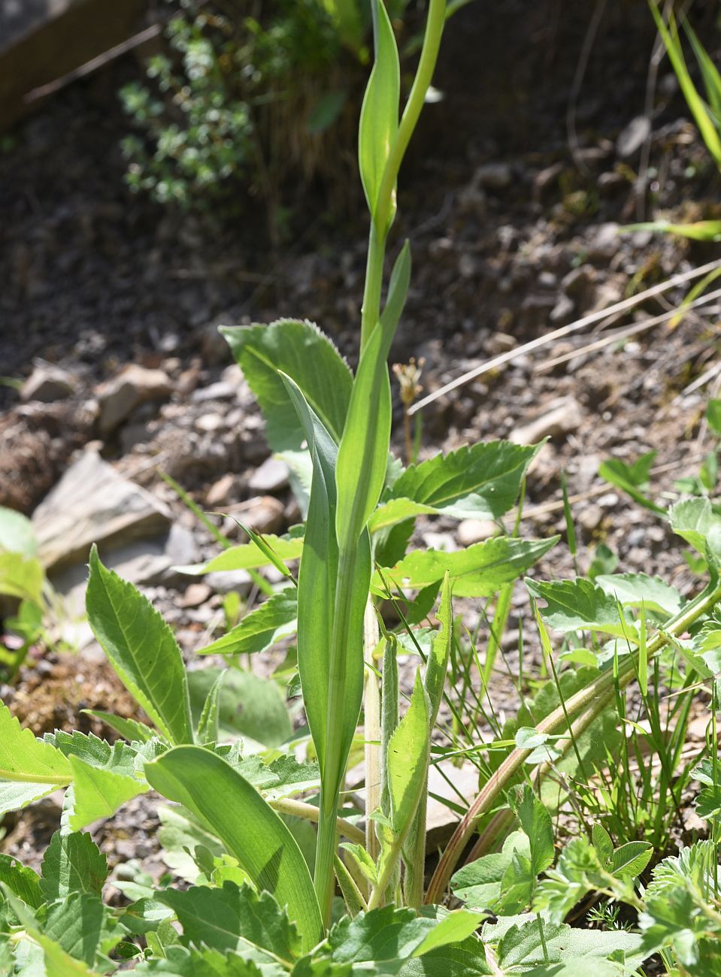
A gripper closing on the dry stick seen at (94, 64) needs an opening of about 0.009 metres.
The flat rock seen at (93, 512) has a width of 0.061 metres.
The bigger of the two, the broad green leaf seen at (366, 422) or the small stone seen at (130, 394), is the broad green leaf.
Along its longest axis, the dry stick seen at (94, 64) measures 0.131 metres.
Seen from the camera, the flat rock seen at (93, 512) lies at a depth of 0.913 metres.
